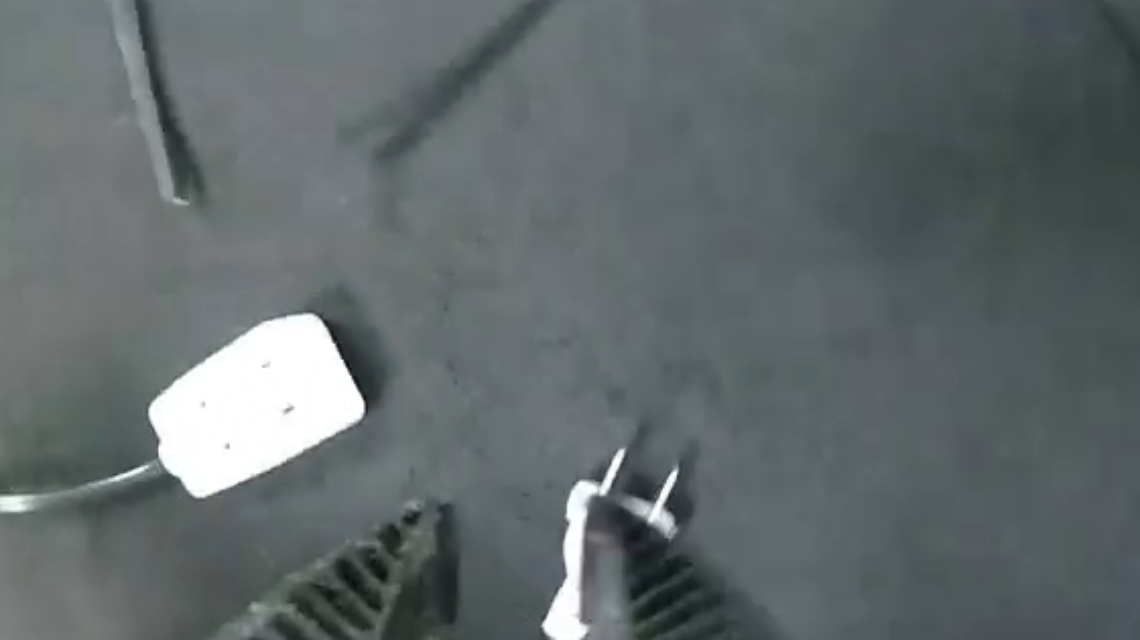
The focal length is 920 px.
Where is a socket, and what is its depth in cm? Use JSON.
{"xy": [257, 403], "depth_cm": 23.3}
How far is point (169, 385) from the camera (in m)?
0.259
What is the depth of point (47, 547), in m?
0.285
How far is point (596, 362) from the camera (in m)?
0.220
